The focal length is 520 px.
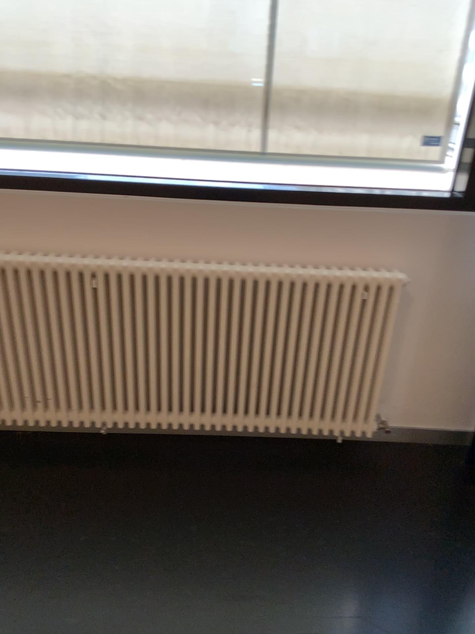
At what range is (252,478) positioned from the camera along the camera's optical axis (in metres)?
2.15

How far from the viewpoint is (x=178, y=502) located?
2000mm

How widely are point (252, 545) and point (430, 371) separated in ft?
3.52

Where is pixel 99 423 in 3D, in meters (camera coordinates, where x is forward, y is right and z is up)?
(2.22, -0.58, -0.48)

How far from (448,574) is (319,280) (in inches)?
43.8

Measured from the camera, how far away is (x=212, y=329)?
6.95 ft

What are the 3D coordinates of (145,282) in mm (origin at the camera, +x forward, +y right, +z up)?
(2002, -346, 106)

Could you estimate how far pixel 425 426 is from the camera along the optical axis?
2436 mm

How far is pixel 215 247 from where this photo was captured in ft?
6.57

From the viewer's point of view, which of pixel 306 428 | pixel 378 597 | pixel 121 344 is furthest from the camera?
pixel 306 428

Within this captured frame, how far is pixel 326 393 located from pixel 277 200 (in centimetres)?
86

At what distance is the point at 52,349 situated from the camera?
2.06 meters

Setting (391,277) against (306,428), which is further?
(306,428)

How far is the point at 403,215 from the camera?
6.62ft

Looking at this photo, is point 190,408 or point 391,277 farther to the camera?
point 190,408

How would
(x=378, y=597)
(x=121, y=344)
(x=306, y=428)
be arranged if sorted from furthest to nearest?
(x=306, y=428)
(x=121, y=344)
(x=378, y=597)

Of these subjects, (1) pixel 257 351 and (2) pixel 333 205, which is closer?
(2) pixel 333 205

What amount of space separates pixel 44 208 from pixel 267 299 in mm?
893

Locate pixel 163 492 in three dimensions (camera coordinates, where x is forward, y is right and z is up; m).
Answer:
(2.04, -0.29, -0.71)

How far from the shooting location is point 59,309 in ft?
6.57

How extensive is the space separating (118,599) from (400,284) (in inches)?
59.5

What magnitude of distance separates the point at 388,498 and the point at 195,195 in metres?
1.40

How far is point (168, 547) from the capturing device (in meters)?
1.81
